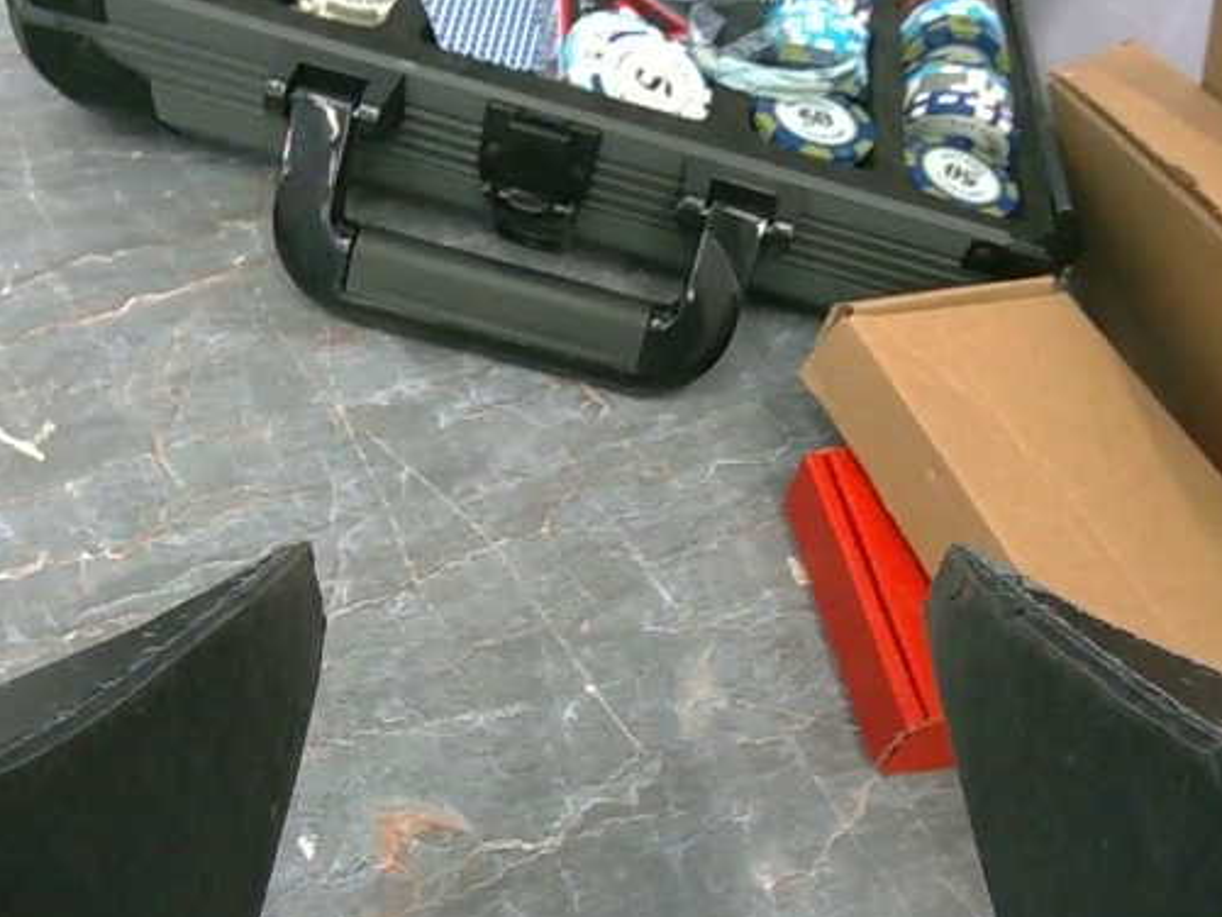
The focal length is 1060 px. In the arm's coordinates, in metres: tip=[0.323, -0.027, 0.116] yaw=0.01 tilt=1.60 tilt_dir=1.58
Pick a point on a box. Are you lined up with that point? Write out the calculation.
Box: at (1030, 462)
Spot straight below the gripper: (519, 839)
Error right in the picture ≈ 0.116 m
Error up in the picture ≈ 0.084 m
Picture right, in the arm's axes = (cos(yaw), sin(yaw)) = (cos(0.01), sin(0.01)) = (1.000, 0.010)
Picture up, in the arm's axes = (-sin(yaw), cos(yaw)) = (-0.010, 1.000)
Move = error right × picture right + error up × picture up = 0.116 × (1.000, 0.010) + 0.084 × (-0.010, 1.000) = (0.115, 0.085) m
Target = tip + move = (0.323, -0.027) + (0.115, 0.085) = (0.438, 0.058) m
Distance to move = √(0.115² + 0.085²) = 0.143 m
Lined up (within 0.02 m)? 0.143 ≥ 0.02, so no
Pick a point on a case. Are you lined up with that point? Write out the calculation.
Case: at (591, 174)
Spot straight below the gripper: (519, 839)
Error right in the picture ≈ 0.003 m
Error up in the picture ≈ 0.178 m
Picture right, in the arm's axes = (cos(yaw), sin(yaw)) = (cos(0.01), sin(0.01)) = (1.000, 0.010)
Picture up, in the arm's axes = (-sin(yaw), cos(yaw)) = (-0.010, 1.000)
Move = error right × picture right + error up × picture up = 0.003 × (1.000, 0.010) + 0.178 × (-0.010, 1.000) = (0.001, 0.178) m
Target = tip + move = (0.323, -0.027) + (0.001, 0.178) = (0.324, 0.151) m
Distance to move = √(0.001² + 0.178²) = 0.178 m
Lined up (within 0.02 m)? 0.178 ≥ 0.02, so no
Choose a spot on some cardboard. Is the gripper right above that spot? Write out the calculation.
Cardboard: at (864, 576)
Spot straight below the gripper: (519, 839)
Error right in the picture ≈ 0.080 m
Error up in the picture ≈ 0.062 m
Picture right, in the arm's axes = (cos(yaw), sin(yaw)) = (cos(0.01), sin(0.01)) = (1.000, 0.010)
Picture up, in the arm's axes = (-sin(yaw), cos(yaw)) = (-0.010, 1.000)
Move = error right × picture right + error up × picture up = 0.080 × (1.000, 0.010) + 0.062 × (-0.010, 1.000) = (0.079, 0.063) m
Target = tip + move = (0.323, -0.027) + (0.079, 0.063) = (0.402, 0.036) m
Distance to move = √(0.079² + 0.063²) = 0.101 m
Lined up (within 0.02 m)? 0.101 ≥ 0.02, so no
